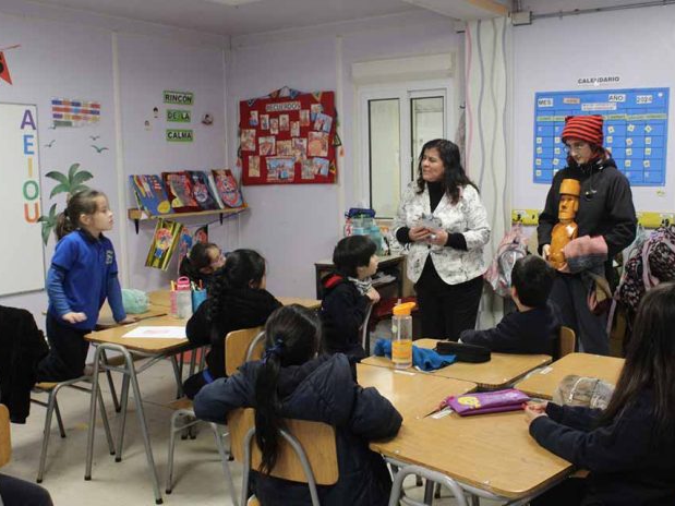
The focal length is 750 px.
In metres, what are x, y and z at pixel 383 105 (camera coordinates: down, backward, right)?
(-1.14, -5.75, 0.35)

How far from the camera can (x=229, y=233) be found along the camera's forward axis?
6.61 metres

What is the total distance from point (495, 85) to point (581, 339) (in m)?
1.84

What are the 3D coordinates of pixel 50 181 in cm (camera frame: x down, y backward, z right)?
(-49, -511, -195)

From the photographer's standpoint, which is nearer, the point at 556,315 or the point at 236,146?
the point at 556,315

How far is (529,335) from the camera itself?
2833 mm

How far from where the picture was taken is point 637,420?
1718mm

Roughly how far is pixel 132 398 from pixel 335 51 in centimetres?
303

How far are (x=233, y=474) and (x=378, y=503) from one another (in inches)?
62.6

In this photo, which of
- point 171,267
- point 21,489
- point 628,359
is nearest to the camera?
point 628,359

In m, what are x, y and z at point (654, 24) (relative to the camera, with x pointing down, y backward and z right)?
(-1.33, -4.32, 1.84)

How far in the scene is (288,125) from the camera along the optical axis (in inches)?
244

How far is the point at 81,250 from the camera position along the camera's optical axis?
3625 mm

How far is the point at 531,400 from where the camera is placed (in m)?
2.28

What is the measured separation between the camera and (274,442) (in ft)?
6.68

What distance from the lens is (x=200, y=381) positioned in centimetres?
334

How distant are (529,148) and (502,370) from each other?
2.53m

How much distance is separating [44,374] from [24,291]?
1.65 metres

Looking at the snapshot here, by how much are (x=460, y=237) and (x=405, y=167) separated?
2.05 metres

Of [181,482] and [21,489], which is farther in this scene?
[181,482]

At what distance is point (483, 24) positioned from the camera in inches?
191

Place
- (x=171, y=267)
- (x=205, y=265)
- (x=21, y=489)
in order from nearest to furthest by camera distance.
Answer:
(x=21, y=489)
(x=205, y=265)
(x=171, y=267)

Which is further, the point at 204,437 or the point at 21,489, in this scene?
the point at 204,437
